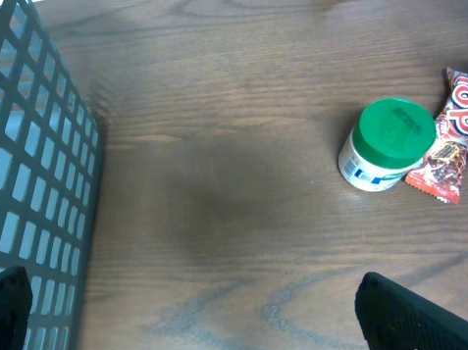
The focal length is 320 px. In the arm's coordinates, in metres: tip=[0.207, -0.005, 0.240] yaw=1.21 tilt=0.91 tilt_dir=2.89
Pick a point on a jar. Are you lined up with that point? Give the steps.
Jar: at (391, 136)
Where the gripper would land if it went straight down: (231, 318)
Error right in the image ≈ 0.155 m
Error up in the image ≈ 0.148 m
Image right, in the arm's axes = (cos(yaw), sin(yaw)) = (cos(1.21), sin(1.21)) = (0.353, 0.936)
Image up, in the arm's axes = (-sin(yaw), cos(yaw)) = (-0.936, 0.353)
Move = error right × image right + error up × image up = 0.155 × (0.353, 0.936) + 0.148 × (-0.936, 0.353) = (-0.084, 0.197) m
Target = tip + move = (0.207, -0.005) + (-0.084, 0.197) = (0.123, 0.192) m
Distance to move = √((-0.084)² + 0.197²) = 0.214 m
Lined up (within 0.02 m)? 0.214 ≥ 0.02, so no
